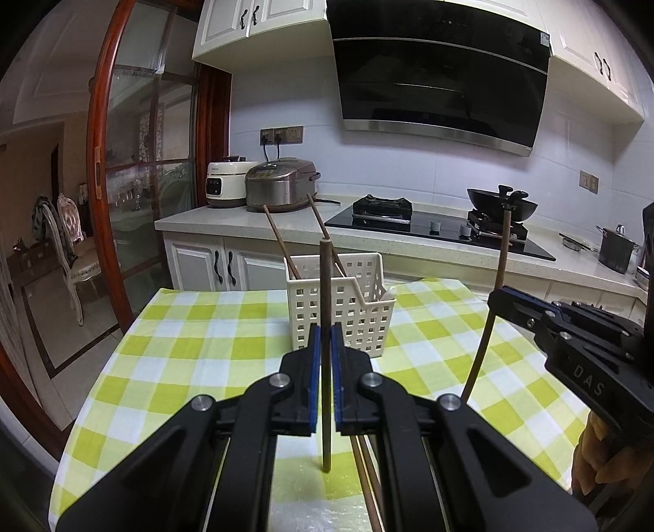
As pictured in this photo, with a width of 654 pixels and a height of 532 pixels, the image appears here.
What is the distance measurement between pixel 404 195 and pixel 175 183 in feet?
4.05

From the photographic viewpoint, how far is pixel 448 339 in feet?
1.37

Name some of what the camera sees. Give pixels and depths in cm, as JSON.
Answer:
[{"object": "white basket", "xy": [343, 310], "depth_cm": 32.9}, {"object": "checked tablecloth", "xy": [196, 339], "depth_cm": 39.7}]

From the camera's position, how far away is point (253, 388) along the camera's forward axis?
0.07 meters

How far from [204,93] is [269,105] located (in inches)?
16.72

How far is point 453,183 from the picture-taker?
1.06 m

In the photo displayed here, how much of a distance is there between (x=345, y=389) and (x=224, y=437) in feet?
0.14

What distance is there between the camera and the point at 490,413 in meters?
0.26

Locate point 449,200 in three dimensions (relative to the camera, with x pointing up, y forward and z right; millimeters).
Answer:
(336, 1098, 601)

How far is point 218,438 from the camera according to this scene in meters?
0.06

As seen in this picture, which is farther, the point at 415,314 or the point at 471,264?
the point at 471,264

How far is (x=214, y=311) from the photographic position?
0.48 meters

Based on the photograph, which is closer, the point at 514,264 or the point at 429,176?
the point at 514,264

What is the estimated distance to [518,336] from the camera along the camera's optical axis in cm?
40.8

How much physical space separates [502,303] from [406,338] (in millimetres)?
312

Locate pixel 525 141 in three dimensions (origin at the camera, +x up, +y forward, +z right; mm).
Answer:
(574, 758, 896)

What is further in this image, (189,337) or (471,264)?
(471,264)

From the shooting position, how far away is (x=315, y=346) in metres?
0.10
